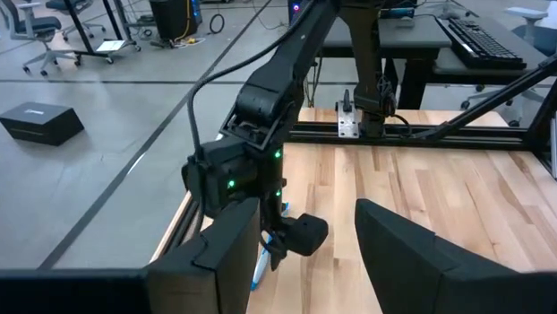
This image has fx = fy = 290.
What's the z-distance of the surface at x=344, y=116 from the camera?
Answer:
Maybe 79 centimeters.
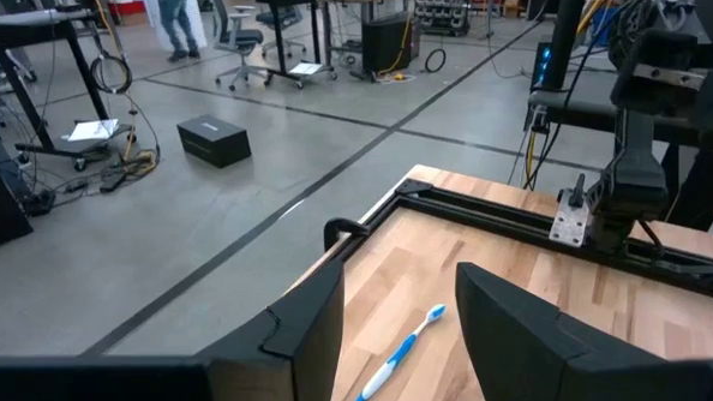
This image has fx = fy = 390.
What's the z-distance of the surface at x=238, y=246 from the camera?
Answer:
Maybe 204 centimeters.
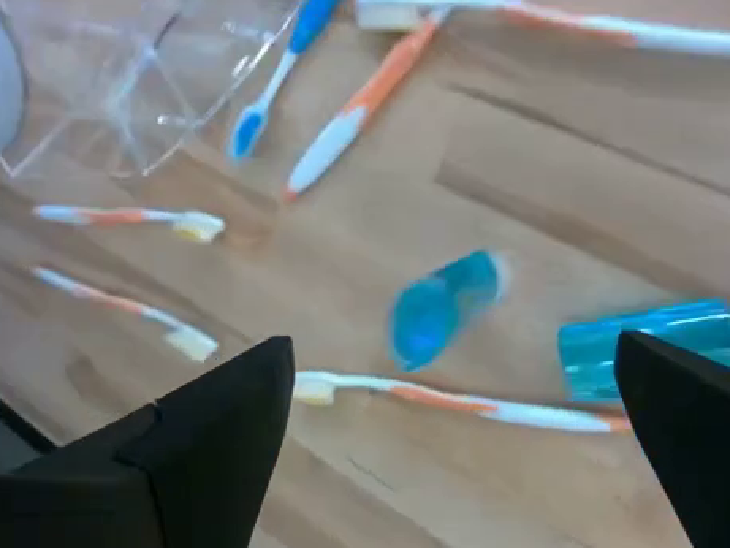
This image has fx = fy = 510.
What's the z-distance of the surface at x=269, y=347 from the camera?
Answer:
Maybe 10 centimeters.
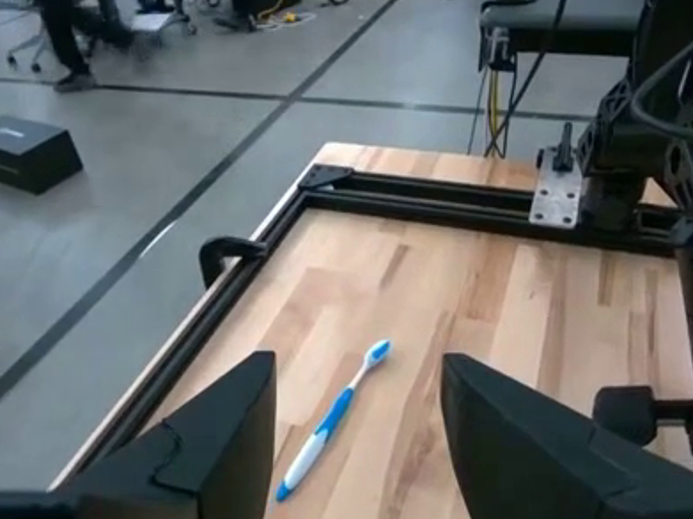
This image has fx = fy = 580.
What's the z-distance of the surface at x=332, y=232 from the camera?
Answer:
Maybe 72 centimeters.
